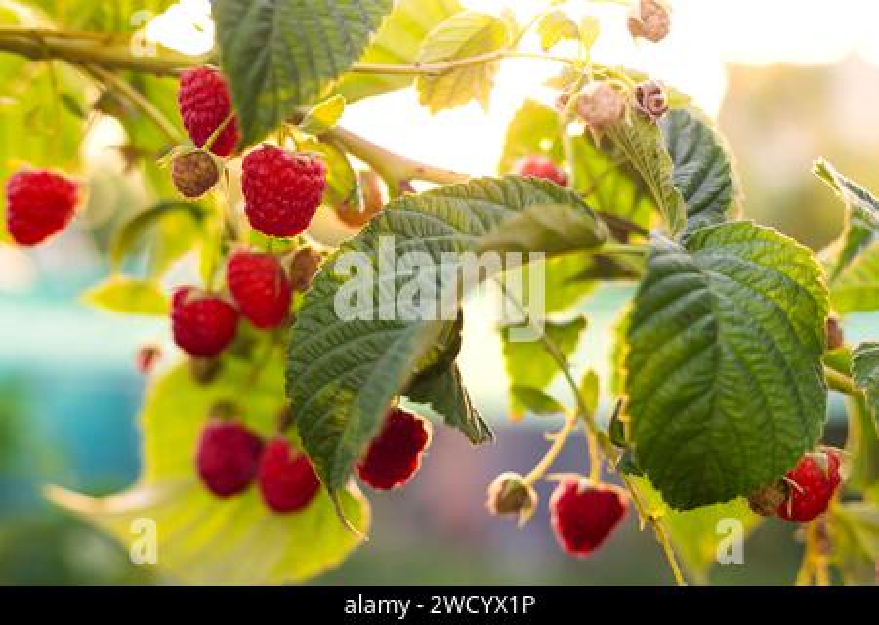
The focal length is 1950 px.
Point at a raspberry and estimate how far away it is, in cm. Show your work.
Location: (282, 190)
Opposite edges: (280, 149), (282, 237)
Apparent span = √((282 − 280)² + (237 − 149)²) = 88 px
True span ≈ 2.1 cm
Depth = focal length × true span / apparent span = 1950 × 2.1 / 88 = 46.5 cm
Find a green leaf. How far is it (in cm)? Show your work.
Location: (401, 346)
Opposite edges: (295, 420), (522, 178)
Apparent span = √((522 − 295)² + (420 − 178)²) = 332 px
True span ≈ 7.4 cm
Depth = focal length × true span / apparent span = 1950 × 7.4 / 332 = 43.5 cm
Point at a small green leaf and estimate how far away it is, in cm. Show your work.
Location: (725, 362)
Opposite edges: (704, 504), (749, 223)
Apparent span = √((749 − 704)² + (504 − 223)²) = 285 px
True span ≈ 6.4 cm
Depth = focal length × true span / apparent span = 1950 × 6.4 / 285 = 43.8 cm
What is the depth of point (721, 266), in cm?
45.3
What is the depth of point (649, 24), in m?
0.503
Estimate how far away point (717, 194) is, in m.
0.537
